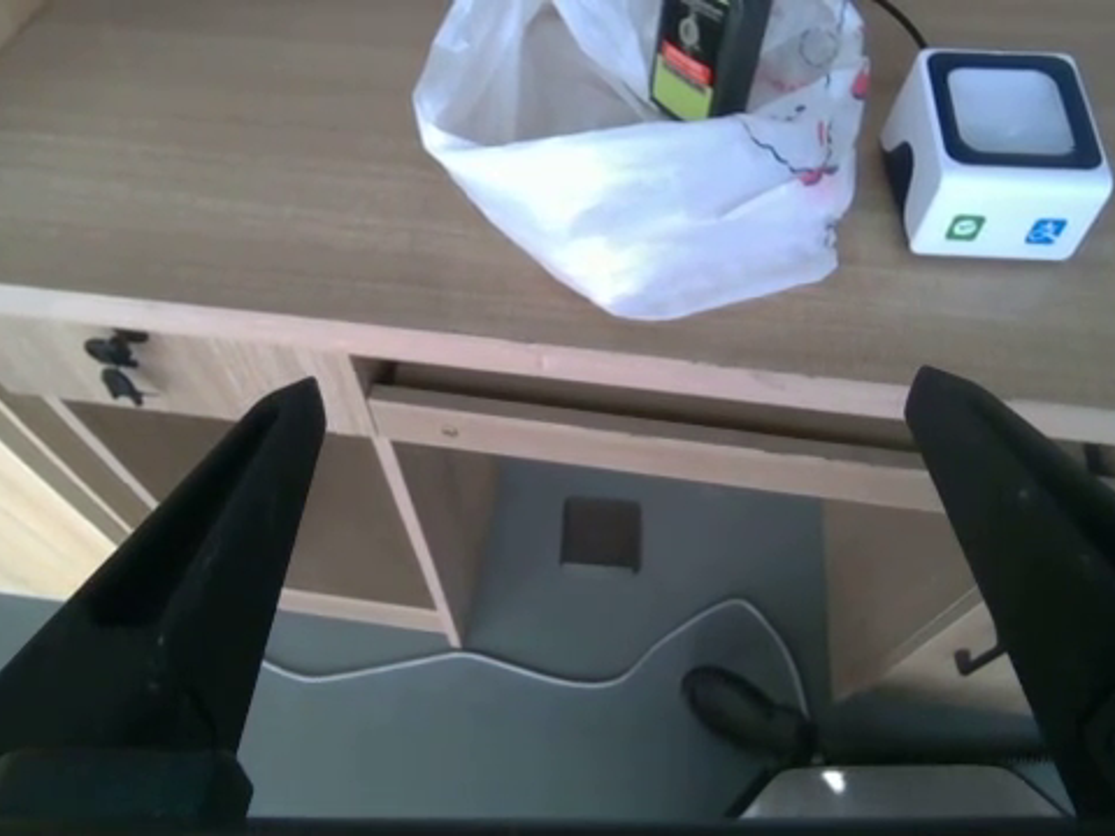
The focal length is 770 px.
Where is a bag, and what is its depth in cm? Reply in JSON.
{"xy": [672, 212], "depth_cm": 38.1}
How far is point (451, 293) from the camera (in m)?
0.435
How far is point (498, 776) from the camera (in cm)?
95.8
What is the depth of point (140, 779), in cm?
6.6
